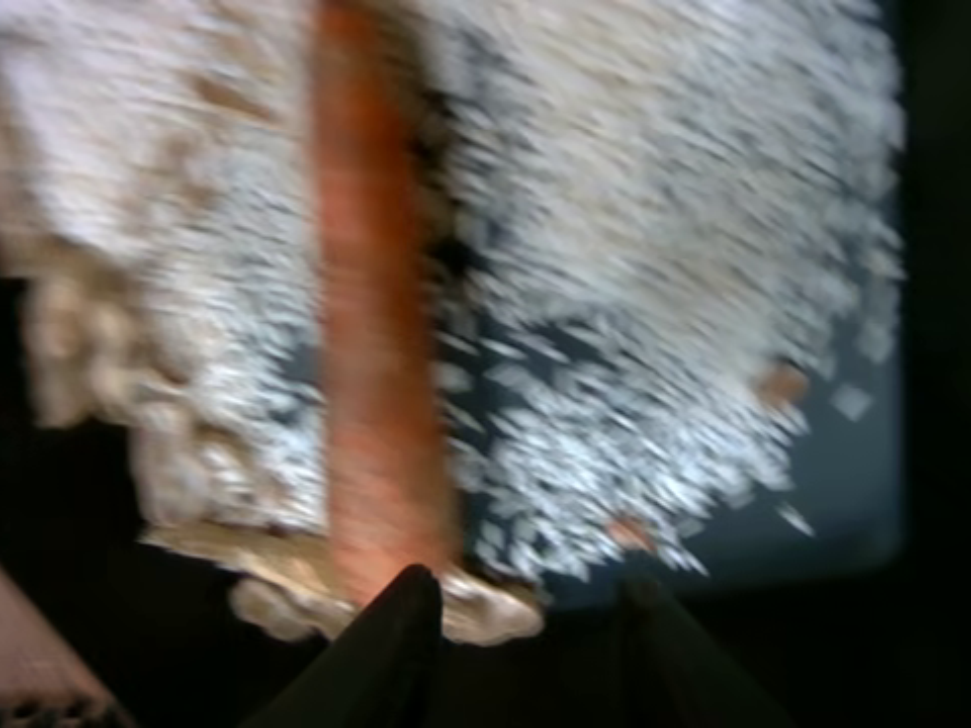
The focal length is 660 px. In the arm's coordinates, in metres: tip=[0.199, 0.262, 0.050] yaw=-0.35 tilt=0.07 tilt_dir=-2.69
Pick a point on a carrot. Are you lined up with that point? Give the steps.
Carrot: at (391, 496)
Going straight down, the gripper lands at: (538, 406)
Error right in the image ≈ -0.028 m
Error up in the image ≈ -0.008 m
Image right, in the arm's axes = (cos(yaw), sin(yaw)) = (cos(-0.35), sin(-0.35)) = (0.939, -0.343)
Image up, in the arm's axes = (-sin(yaw), cos(yaw)) = (0.343, 0.939)
Move = error right · image right + error up · image up = -0.028 · (0.939, -0.343) + (-0.008) · (0.343, 0.939) = (-0.029, 0.002) m
New position = tip + move = (0.199, 0.262) + (-0.029, 0.002) = (0.170, 0.264) m
Distance to move = √((-0.029)² + 0.002²) = 0.029 m
Lined up (within 0.02 m)? 0.029 ≥ 0.02, so no
